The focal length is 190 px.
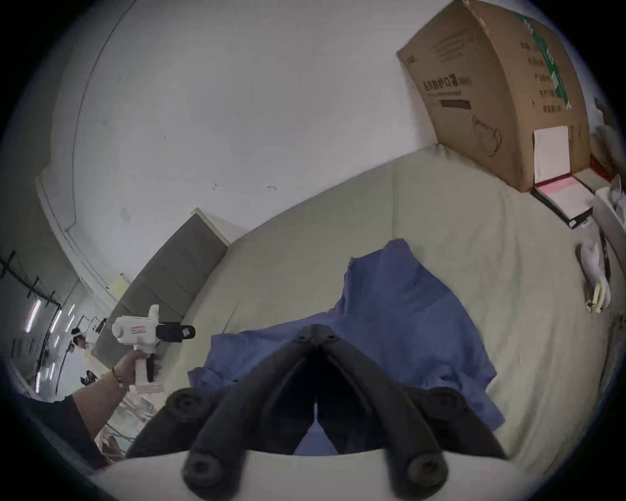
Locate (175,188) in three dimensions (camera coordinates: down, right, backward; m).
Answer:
(-0.464, -1.027, -1.088)

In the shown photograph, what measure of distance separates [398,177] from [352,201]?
0.678 ft

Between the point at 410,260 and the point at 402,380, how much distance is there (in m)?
0.228

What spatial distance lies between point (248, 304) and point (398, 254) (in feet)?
1.517

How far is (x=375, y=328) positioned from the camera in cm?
28.4

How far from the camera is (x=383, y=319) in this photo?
28.8cm

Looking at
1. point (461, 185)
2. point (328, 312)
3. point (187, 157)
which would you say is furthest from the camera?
point (187, 157)

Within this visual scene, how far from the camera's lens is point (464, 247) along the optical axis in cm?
28.2

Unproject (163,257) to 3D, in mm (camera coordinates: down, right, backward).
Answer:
(39, -871, -852)

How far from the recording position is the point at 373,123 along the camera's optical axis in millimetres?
718

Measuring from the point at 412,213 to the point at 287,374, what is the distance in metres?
0.486

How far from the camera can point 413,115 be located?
64.4cm

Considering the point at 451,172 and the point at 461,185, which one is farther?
the point at 451,172

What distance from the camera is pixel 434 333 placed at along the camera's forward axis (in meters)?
0.219

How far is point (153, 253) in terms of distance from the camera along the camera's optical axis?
1.661 meters

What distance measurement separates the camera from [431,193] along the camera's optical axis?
0.450 meters

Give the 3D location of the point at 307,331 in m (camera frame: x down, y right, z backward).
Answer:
(0.046, -0.003, -0.099)

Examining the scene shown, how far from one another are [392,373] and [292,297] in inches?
12.07

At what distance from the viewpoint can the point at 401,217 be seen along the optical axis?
45.5 cm

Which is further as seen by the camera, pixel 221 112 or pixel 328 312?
pixel 221 112

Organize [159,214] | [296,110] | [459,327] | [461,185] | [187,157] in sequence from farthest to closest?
[159,214] → [187,157] → [296,110] → [461,185] → [459,327]

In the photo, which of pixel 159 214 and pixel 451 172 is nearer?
pixel 451 172

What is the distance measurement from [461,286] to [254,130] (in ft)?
3.460
